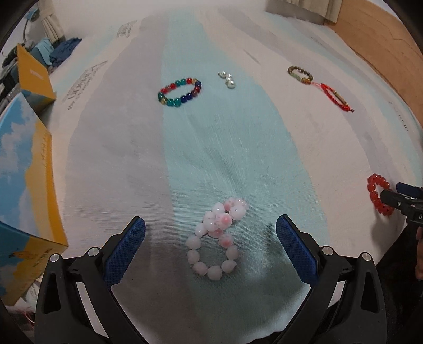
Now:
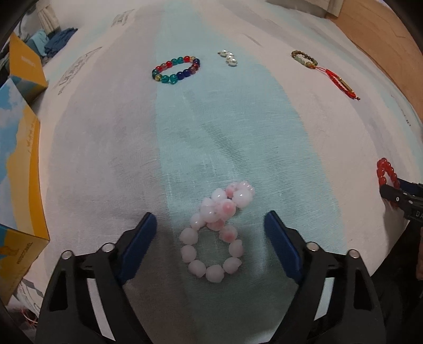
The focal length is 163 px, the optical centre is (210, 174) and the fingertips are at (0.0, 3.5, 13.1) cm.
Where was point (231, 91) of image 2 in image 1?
[229, 114]
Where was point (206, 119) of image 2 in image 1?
[208, 142]
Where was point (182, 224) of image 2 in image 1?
[187, 232]
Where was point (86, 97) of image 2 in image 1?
[96, 114]
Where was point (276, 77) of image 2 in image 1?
[272, 97]
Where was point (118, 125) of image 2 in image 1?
[129, 144]
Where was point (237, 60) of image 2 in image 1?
[235, 82]
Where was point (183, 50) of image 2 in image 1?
[186, 70]
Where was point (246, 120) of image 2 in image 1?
[242, 142]
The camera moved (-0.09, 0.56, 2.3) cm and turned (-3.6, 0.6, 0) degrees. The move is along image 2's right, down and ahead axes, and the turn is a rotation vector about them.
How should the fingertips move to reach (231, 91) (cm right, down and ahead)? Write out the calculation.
Same point in image 1: (229, 114)
Lens distortion: too large to triangulate
Depth by eye ≈ 15.8 cm
Right of the camera ≈ 2.3 cm
Down from the camera ≈ -8.9 cm
Offset = (right, down, depth) - fingertips = (2.3, -8.9, 15.8) - (0.0, 3.5, 13.1) = (2.3, -12.4, 2.7) cm
Is that point where the fingertips would close? no
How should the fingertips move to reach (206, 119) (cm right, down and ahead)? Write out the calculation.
Same point in image 1: (208, 142)
Lens distortion: too large to triangulate
Depth by eye ≈ 14.1 cm
Right of the camera = (x - centre x) · depth / focal length = (206 - 210) · 14.1 / 163 = -0.3 cm
Down from the camera = (y - centre y) · depth / focal length = (119 - 174) · 14.1 / 163 = -4.8 cm
Offset = (right, down, depth) - fingertips = (-0.3, -4.8, 14.1) - (0.0, 3.5, 13.1) = (-0.3, -8.3, 1.0) cm
Is that point where the fingertips would close? no
